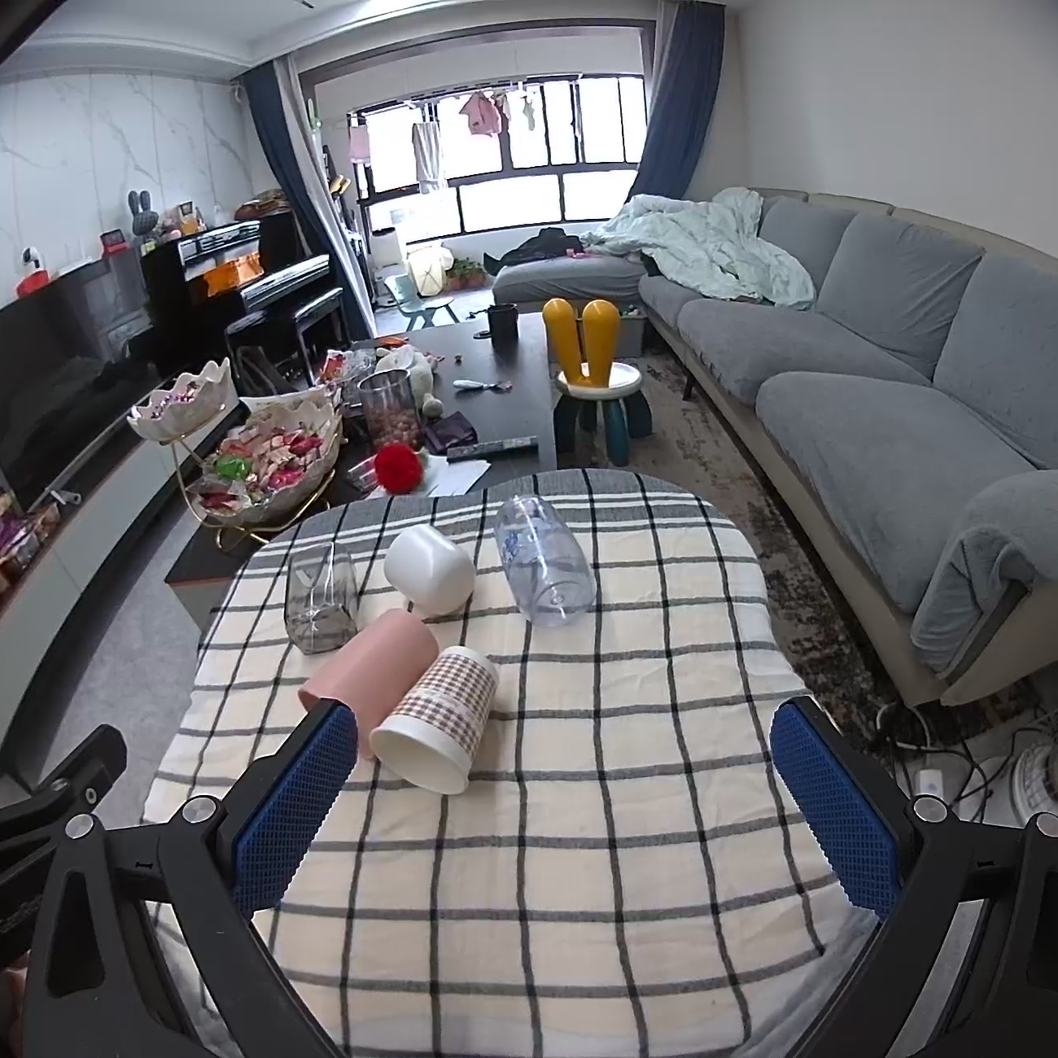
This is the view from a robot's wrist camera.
Relative to the pink cup seen at (378, 666), the snack bowl seen at (174, 413) is on the left in the image.
Carrying the cloth seen at (708, 247) to the white cup seen at (427, 567) means a horizontal move to the left in the frame.
the depth move for the snack bowl seen at (174, 413) to reach the cloth seen at (708, 247), relative to the camera, is farther
